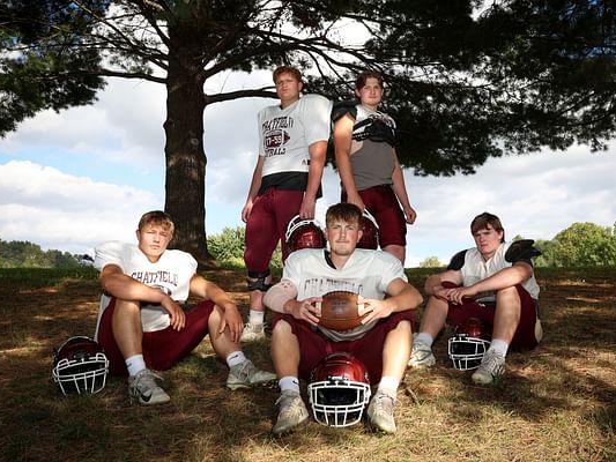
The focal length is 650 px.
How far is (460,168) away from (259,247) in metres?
9.42

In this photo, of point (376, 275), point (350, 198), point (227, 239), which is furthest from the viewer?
point (227, 239)

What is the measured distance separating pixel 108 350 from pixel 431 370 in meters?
2.46

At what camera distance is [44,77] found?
1416 centimetres

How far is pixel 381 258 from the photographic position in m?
4.42

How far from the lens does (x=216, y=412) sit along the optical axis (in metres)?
4.32

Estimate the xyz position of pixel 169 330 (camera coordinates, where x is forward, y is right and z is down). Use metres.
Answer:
(4.93, -1.04, 0.75)

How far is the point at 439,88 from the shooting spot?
43.2ft

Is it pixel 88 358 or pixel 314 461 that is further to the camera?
pixel 88 358

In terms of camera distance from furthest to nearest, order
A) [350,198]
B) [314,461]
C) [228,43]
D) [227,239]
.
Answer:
[227,239] → [228,43] → [350,198] → [314,461]

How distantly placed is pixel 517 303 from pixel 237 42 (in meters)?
10.1

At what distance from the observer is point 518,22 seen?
1071cm

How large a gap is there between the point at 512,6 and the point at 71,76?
9.36m

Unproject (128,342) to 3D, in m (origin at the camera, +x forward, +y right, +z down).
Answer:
(4.60, -1.25, 0.78)

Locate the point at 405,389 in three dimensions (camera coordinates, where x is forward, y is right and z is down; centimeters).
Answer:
(457, 68, 112)

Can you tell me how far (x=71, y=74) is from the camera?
14274mm

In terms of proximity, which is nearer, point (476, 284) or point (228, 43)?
point (476, 284)

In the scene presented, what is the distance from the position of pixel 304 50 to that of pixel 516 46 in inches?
167

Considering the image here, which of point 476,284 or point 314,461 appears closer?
point 314,461

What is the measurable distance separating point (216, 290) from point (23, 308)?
5.07 metres

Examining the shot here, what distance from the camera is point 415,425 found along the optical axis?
3982 mm

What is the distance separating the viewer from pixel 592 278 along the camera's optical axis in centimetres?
1132

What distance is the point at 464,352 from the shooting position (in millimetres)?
5014
